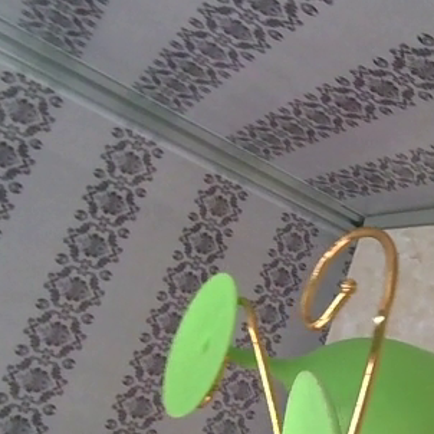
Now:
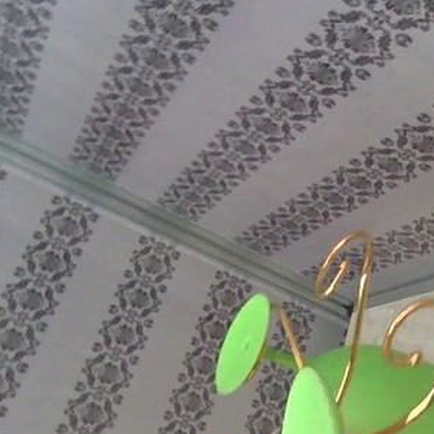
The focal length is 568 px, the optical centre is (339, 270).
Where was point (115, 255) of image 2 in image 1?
[83, 149]
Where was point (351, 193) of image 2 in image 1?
[371, 100]
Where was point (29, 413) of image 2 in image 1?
out of view
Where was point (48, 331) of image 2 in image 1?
[2, 238]
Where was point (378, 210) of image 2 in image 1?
[404, 124]
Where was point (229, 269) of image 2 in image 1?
[220, 172]
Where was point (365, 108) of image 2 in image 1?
out of view
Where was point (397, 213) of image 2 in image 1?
[427, 129]
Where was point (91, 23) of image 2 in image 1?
out of view
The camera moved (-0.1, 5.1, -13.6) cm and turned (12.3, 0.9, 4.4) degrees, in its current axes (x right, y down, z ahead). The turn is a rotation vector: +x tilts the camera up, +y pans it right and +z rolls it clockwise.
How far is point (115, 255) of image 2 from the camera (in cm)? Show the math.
Same point in image 1: (83, 149)
Lens distortion: small
Corrected for the turn = (83, 149) rotated by (-12.3, -0.9, -4.4) degrees = (73, 292)
Disparity in x = 73 - 115 = -42 px
Pixels from centre = 73 - 339 = -266 px
Depth = (focal length × move right - pixels from centre × move ahead) / disparity = (568 × (-0.1) - (-266) × (-13.6)) / (-42) = (-56.8 - 3617.6) / (-42) = -3674.4 / (-42) = 87.5 cm
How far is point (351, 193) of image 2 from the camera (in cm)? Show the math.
Same point in image 1: (371, 100)
Lens distortion: small
Corrected for the turn = (371, 100) rotated by (-12.3, -0.9, -4.4) degrees = (353, 225)
Disparity in y = 225 - 193 = 32 px
Pixels from centre = 225 - 270 = -45 px
Depth = (focal length × move down - pixels from centre × move ahead) / disparity = (568 × 5.1 - (-45) × (-13.6)) / 32 = (2896.8 - 612) / 32 = 2284.8 / 32 = 71.4 cm
